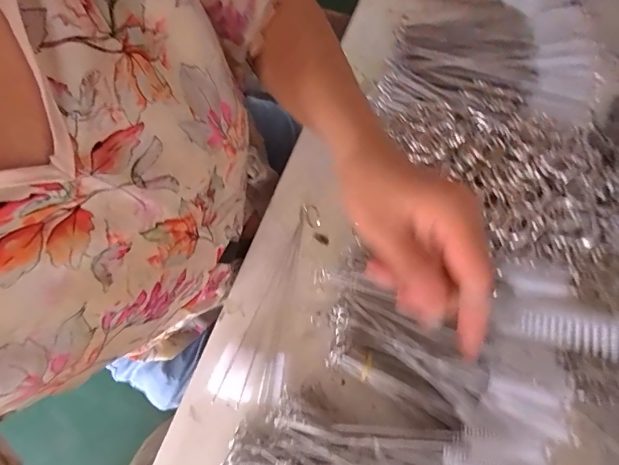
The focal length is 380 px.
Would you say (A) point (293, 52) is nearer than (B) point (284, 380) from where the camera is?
Yes

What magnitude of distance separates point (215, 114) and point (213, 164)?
34mm

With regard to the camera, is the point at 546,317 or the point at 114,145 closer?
the point at 546,317

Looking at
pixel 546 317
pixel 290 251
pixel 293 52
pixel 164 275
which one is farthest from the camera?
pixel 290 251

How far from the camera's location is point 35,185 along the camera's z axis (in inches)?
6.85

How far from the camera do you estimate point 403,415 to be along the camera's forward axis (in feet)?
1.134

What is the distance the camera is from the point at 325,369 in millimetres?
366

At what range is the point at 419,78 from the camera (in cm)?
40.9

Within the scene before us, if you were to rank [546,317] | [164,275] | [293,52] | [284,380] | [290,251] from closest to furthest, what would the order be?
1. [546,317]
2. [164,275]
3. [293,52]
4. [284,380]
5. [290,251]

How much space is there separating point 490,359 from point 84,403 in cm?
103.9

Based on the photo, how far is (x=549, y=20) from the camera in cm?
41.7

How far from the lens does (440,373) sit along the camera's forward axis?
0.336m

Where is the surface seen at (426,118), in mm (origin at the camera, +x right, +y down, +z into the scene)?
(125, -122, 402)

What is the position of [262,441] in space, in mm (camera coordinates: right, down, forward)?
(-43, 192, 346)

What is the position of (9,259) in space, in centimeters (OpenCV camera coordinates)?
(-14.0, 1.3, 17.7)

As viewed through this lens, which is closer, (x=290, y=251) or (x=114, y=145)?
(x=114, y=145)

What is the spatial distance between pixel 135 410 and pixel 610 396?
105.1 centimetres

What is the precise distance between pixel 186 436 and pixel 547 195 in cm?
41.8

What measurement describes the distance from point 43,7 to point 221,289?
261 mm

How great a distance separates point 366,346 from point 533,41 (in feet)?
1.235

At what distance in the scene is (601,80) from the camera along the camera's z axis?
1.257 feet

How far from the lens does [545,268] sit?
36.2cm

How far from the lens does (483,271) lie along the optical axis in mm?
187
